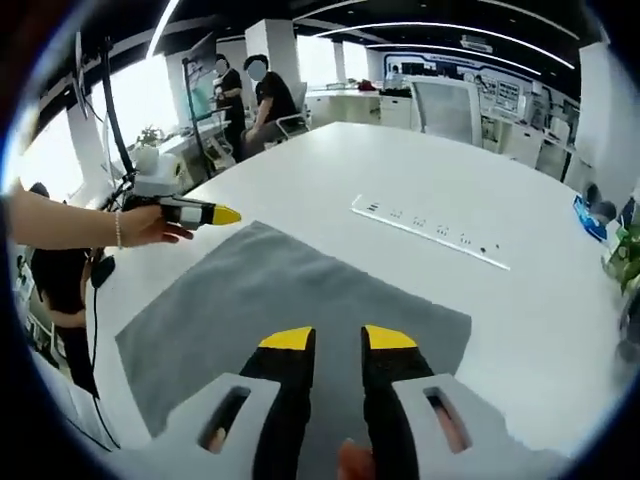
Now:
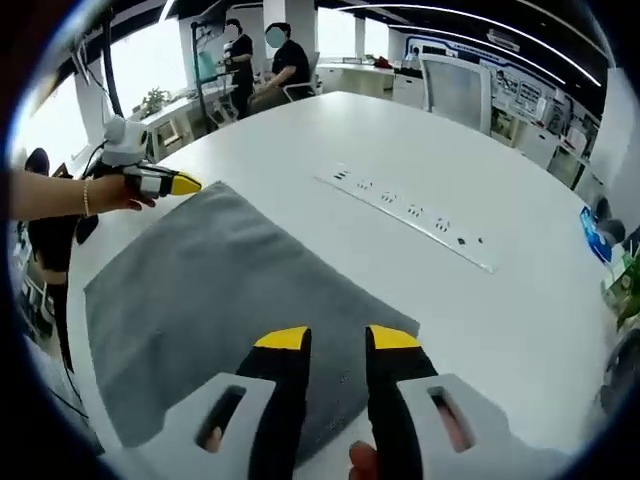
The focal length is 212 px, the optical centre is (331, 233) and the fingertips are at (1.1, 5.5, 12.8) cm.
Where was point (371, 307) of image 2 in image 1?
[429, 311]
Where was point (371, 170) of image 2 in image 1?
[393, 197]
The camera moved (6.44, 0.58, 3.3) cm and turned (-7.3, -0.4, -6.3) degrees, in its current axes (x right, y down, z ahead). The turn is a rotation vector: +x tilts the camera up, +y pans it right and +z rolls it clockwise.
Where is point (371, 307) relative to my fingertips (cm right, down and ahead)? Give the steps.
Match in image 1: (429, 311)
Lens distortion: too large to triangulate
Estimated depth ≈ 17.8 cm
Right of the camera ≈ 3.5 cm
Down from the camera ≈ 6.5 cm
From the fingertips = (right, down, depth) − fingertips = (3.5, 6.5, 17.8) − (1.1, 5.5, 12.8) = (2.4, 1.0, 5.0) cm
Between the fingers? no
